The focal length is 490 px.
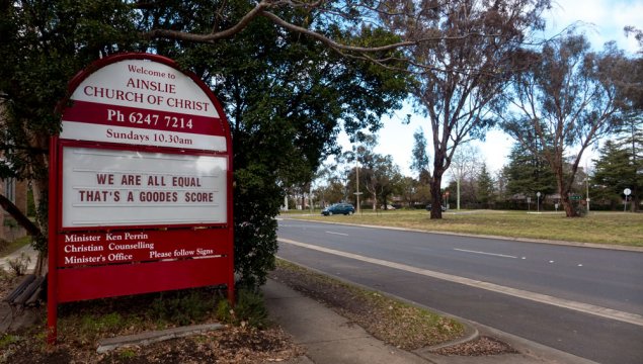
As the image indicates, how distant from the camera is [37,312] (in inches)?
228

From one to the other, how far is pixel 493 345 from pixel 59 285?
15.9 feet

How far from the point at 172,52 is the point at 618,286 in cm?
946

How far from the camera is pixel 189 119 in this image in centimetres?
593

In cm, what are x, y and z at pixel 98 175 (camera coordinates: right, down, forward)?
(-235, -7, 520)

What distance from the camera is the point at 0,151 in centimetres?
592

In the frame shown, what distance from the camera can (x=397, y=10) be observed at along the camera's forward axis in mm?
7492

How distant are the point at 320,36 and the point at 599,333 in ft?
18.0

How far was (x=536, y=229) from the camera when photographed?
26.1m

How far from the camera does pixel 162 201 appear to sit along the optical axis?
18.4ft

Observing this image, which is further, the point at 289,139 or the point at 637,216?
the point at 637,216

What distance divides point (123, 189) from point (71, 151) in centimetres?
64

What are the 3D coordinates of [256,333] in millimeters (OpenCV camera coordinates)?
(-736, 1718, 5594)

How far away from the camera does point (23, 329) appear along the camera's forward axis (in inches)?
210

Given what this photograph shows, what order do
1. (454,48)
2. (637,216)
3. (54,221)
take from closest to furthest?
(54,221), (454,48), (637,216)

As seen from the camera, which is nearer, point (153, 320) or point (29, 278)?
point (153, 320)

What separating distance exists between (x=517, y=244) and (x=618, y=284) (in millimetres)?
9422

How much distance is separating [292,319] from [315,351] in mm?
1365

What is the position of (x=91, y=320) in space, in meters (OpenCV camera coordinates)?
(-2.48, 1.49, 5.31)

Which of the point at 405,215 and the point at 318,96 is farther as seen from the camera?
the point at 405,215

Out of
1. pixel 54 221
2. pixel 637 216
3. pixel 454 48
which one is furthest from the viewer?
pixel 637 216

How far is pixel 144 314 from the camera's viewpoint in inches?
223

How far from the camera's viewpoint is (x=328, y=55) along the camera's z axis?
287 inches
